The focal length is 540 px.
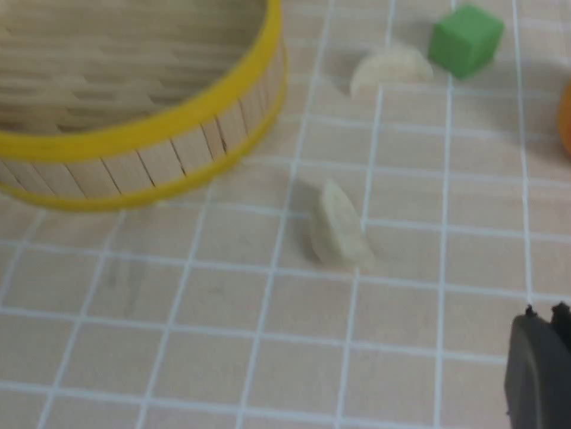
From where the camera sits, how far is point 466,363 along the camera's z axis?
27.4 centimetres

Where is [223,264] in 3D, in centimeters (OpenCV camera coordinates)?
(-3.6, 2.9, 31.7)

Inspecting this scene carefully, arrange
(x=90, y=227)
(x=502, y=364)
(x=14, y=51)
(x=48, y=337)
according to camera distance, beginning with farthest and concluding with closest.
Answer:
(x=14, y=51)
(x=90, y=227)
(x=48, y=337)
(x=502, y=364)

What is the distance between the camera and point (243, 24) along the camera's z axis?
0.383 meters

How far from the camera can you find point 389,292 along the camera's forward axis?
0.299 meters

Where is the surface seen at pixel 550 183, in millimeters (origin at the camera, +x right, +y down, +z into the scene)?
(166, -20, 327)

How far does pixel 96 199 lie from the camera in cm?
33.1

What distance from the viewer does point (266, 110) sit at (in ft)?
1.166

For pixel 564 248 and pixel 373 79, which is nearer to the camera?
pixel 564 248

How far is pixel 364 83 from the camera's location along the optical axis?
15.18 inches

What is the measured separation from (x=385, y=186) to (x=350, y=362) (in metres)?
0.115

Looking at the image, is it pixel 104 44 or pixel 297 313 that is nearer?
pixel 297 313

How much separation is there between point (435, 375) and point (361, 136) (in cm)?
16.3

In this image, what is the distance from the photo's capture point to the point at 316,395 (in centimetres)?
27.3

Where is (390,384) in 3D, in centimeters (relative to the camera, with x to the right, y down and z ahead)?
(5.4, 8.7, 27.2)

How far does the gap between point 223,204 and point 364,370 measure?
133mm

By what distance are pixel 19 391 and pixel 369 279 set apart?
0.192 metres

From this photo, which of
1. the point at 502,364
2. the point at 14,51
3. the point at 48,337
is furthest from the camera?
the point at 14,51

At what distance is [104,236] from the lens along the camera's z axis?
33.3 centimetres

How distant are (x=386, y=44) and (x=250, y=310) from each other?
0.757 feet

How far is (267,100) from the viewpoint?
1.148ft

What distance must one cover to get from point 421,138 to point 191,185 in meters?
0.152

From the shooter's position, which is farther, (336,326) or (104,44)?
(104,44)
